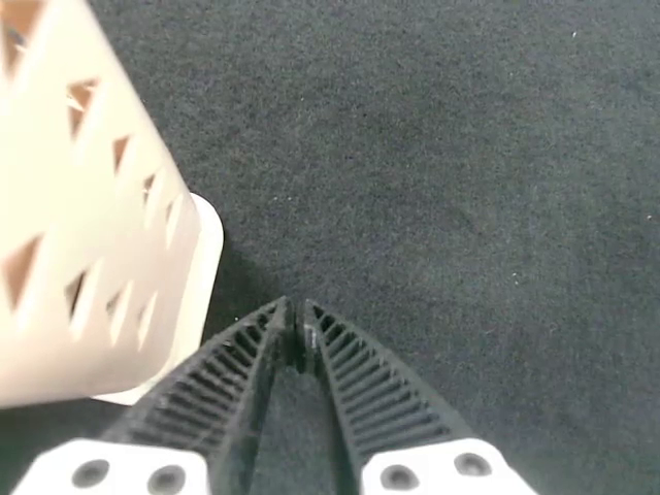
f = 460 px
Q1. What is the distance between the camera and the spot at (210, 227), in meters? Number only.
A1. 0.160

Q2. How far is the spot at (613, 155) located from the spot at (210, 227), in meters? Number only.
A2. 0.160

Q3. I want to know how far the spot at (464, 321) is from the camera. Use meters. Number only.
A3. 0.164

